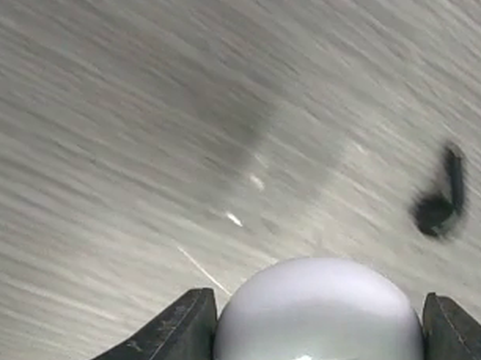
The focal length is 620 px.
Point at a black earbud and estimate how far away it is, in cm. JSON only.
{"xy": [439, 209], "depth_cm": 21.7}
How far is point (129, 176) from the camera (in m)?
0.185
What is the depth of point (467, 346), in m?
0.106
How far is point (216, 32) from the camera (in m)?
0.176
